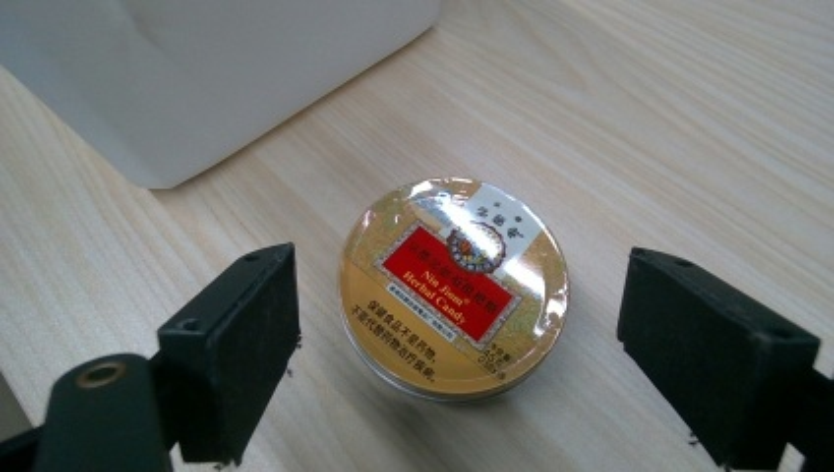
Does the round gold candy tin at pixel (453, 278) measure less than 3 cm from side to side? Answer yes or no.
No.
